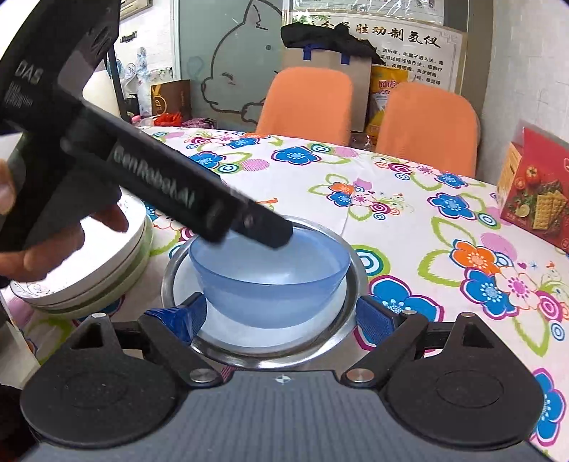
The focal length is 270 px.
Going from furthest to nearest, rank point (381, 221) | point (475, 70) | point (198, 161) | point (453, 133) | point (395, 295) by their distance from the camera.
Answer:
point (475, 70)
point (453, 133)
point (198, 161)
point (381, 221)
point (395, 295)

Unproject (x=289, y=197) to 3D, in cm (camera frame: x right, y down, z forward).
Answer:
(0.7, -4.5, 35.5)

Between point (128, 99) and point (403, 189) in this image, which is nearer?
point (403, 189)

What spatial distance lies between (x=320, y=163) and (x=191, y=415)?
1.452 ft

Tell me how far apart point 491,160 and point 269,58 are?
4.177 feet

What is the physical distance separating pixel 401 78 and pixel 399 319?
1324 mm

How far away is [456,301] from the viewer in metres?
0.210

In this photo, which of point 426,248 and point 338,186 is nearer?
point 426,248

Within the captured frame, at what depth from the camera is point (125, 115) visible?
2.179ft

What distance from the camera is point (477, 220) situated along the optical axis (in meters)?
0.321

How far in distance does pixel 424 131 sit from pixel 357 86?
0.421 metres

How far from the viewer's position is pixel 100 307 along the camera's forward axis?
0.188 meters

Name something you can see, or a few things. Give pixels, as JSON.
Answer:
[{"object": "wider steel bowl", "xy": [352, 263]}, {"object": "translucent blue bowl", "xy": [270, 285]}]

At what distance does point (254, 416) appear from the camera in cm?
4.3

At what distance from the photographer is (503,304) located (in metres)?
0.199

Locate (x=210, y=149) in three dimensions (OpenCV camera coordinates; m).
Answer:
(-0.145, -0.160, 0.496)

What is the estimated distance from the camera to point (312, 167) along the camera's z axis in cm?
43.4

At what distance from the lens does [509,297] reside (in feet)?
0.673
